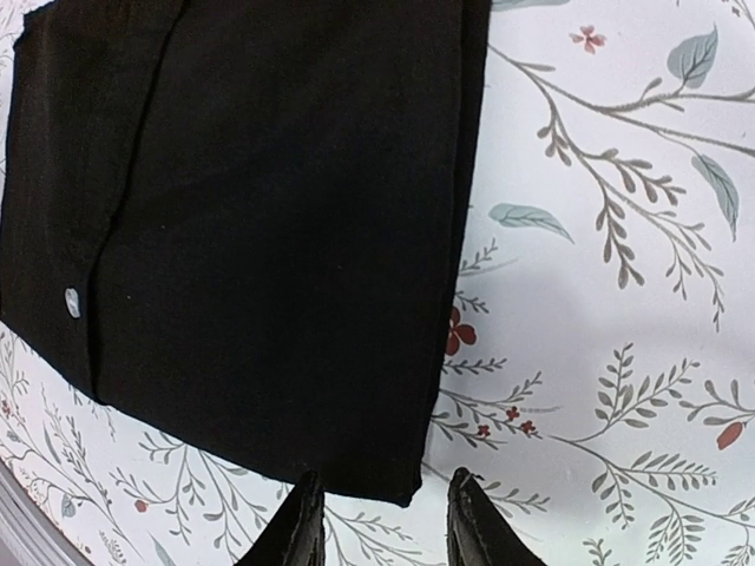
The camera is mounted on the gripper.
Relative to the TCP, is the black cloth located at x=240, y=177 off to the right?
no
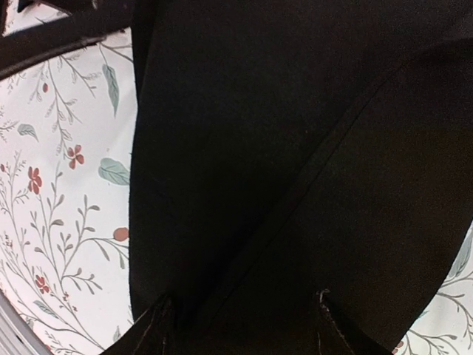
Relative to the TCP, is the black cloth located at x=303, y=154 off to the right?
yes
